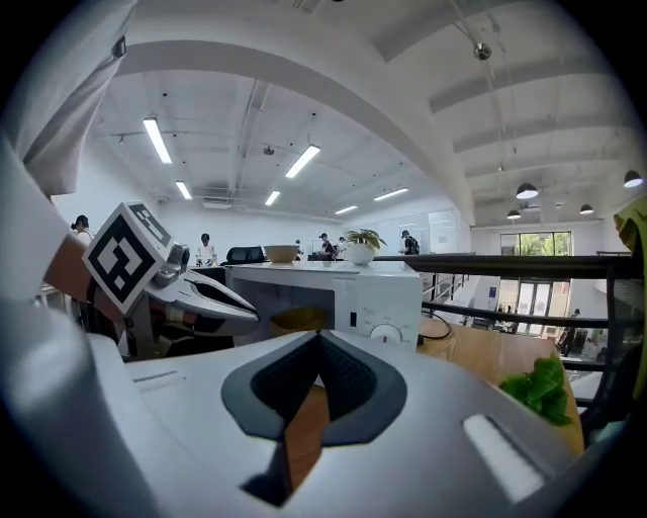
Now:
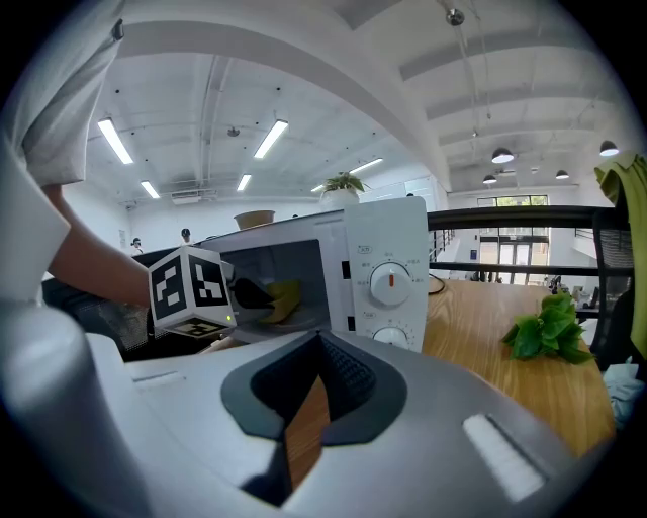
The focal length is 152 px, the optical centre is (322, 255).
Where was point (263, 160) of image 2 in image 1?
[293, 179]
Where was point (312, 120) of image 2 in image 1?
[343, 147]
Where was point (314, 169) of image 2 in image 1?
[341, 193]
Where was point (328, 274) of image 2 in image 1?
[338, 319]
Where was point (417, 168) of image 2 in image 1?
[441, 200]
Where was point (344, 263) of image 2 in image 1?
[352, 314]
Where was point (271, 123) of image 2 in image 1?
[304, 147]
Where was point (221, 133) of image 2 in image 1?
[257, 149]
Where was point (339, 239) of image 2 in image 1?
[351, 294]
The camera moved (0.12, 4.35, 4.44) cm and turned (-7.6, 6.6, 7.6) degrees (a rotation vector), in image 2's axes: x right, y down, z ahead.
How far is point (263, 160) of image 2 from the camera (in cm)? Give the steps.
Match in image 1: (293, 179)
Lens distortion: too large to triangulate
Estimated depth ≈ 388.8 cm
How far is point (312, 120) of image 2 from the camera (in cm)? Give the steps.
Match in image 1: (343, 147)
Lens distortion: too large to triangulate
Estimated depth ≈ 276.9 cm
